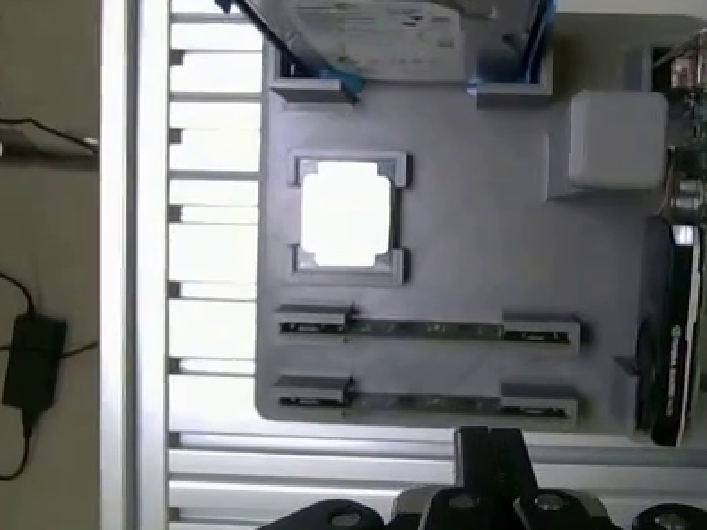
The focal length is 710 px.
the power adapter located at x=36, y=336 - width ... 0.1 m
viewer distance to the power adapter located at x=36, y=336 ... 1.3 m
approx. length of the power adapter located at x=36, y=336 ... 0.2 m
